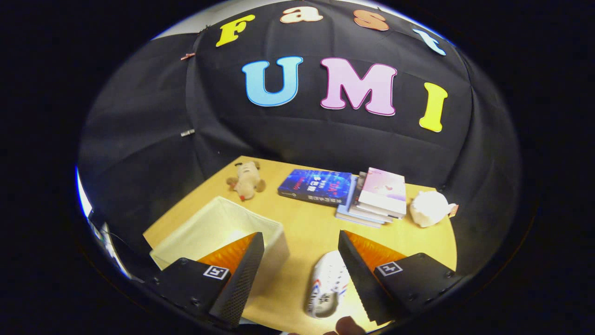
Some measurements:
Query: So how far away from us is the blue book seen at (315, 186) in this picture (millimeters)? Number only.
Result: 541
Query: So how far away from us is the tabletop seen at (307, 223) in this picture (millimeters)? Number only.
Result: 455
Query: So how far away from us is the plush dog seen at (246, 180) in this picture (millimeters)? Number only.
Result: 582
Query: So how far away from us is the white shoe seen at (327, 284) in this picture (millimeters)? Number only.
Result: 243
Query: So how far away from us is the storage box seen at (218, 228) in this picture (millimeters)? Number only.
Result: 336
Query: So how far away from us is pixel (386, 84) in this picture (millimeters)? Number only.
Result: 505
